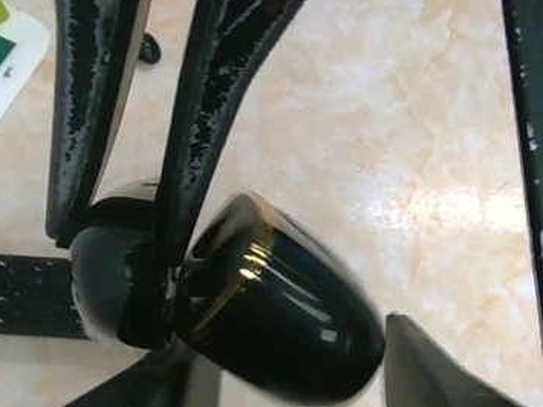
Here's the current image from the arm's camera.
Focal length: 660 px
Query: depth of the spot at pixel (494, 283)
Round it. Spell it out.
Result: thirty-five centimetres
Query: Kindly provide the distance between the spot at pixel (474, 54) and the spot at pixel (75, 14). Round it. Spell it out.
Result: thirty-six centimetres
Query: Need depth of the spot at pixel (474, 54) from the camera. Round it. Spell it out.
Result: forty centimetres
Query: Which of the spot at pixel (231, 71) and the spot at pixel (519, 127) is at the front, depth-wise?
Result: the spot at pixel (231, 71)
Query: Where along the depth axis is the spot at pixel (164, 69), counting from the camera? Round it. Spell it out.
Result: thirty-nine centimetres
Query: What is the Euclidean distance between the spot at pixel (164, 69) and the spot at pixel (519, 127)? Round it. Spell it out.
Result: twenty-one centimetres
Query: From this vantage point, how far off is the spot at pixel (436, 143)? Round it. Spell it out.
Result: thirty-eight centimetres
